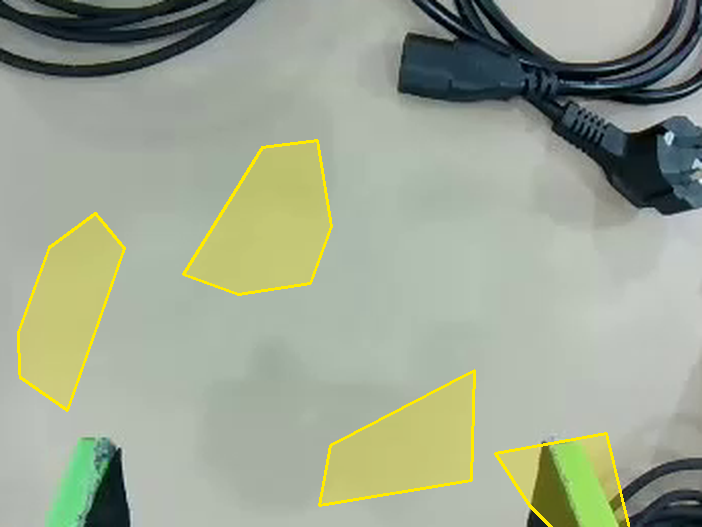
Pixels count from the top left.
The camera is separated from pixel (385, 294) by 26 cm.
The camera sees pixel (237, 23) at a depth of 26 cm.
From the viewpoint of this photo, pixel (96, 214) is 24 cm away.
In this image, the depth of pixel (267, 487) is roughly 25 cm.
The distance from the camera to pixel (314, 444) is 25 cm.
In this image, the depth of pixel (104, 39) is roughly 24 cm.
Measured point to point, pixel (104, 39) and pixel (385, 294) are 14 cm apart.
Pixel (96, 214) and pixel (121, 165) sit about 2 cm from each other.
